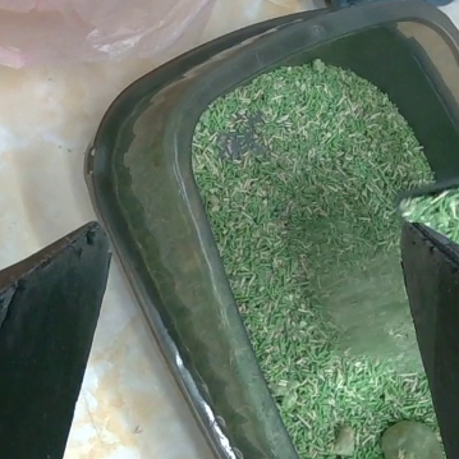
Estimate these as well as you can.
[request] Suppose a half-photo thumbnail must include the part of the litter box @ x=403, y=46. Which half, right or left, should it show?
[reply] Right.
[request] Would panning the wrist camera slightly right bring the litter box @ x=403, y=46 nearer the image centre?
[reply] Yes.
